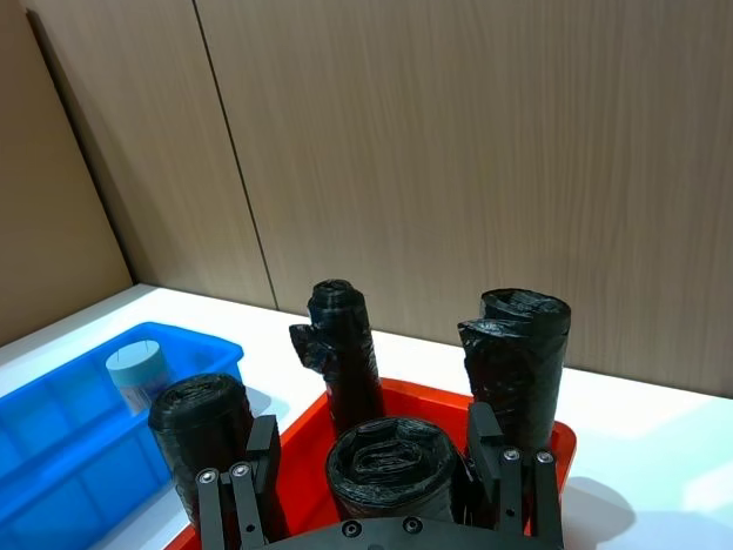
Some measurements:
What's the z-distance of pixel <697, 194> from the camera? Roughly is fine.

32 cm

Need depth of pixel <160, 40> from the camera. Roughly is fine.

58 cm

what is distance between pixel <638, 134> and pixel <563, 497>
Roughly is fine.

26 cm

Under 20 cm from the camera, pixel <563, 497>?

nope

